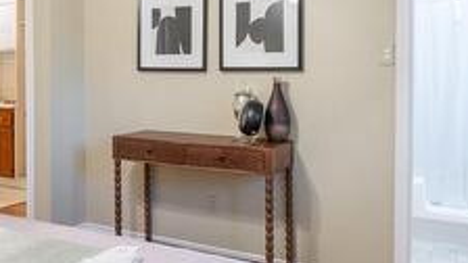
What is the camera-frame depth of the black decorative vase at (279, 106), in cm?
279.9
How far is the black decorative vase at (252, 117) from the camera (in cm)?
281.6
